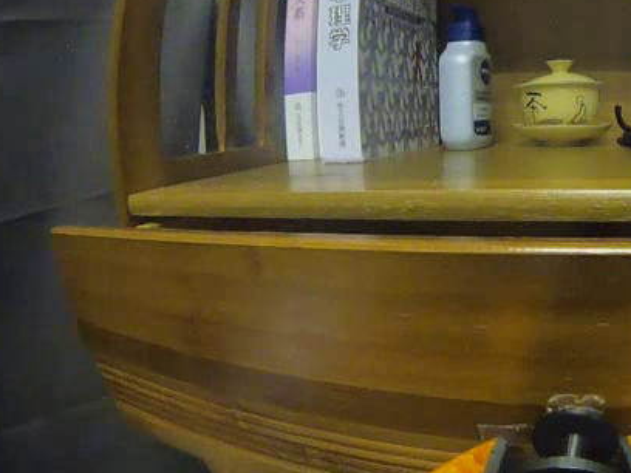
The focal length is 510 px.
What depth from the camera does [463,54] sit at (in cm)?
37.3

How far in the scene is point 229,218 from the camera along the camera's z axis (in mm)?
265

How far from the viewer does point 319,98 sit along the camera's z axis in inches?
14.48

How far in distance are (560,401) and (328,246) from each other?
0.320 ft

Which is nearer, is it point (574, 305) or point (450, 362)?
point (574, 305)

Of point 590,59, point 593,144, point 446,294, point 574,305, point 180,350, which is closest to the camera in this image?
point 574,305

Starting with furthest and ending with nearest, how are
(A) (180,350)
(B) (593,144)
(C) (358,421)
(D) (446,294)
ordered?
1. (B) (593,144)
2. (A) (180,350)
3. (C) (358,421)
4. (D) (446,294)

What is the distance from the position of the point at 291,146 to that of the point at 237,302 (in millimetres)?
260

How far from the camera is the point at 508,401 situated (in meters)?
0.154

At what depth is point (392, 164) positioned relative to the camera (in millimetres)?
323

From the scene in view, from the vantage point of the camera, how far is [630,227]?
0.521ft

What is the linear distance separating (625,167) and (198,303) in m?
0.224

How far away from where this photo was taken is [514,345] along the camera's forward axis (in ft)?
0.484

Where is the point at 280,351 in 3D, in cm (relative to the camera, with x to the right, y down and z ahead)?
(-1.7, 5.2, 20.3)

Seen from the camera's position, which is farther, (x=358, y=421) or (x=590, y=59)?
(x=590, y=59)

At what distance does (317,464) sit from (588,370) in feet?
0.430

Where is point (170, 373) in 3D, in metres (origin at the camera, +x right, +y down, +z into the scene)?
(-0.084, 0.078, 0.255)

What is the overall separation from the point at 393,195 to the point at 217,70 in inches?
9.18

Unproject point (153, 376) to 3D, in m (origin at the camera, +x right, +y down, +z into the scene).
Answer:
(-0.099, 0.084, 0.266)

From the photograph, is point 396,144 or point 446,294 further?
point 396,144

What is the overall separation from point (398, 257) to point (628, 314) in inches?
2.94

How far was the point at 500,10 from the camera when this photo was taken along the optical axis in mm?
468

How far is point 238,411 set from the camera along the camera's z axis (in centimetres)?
23.0
